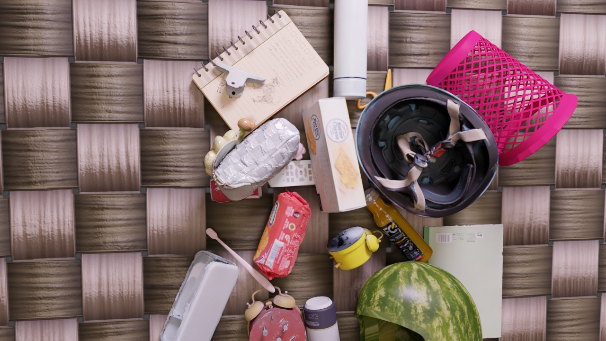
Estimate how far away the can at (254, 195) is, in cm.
84.8
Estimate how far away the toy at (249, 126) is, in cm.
85.9
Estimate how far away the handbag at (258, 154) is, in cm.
78.1
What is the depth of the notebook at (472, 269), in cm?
94.5
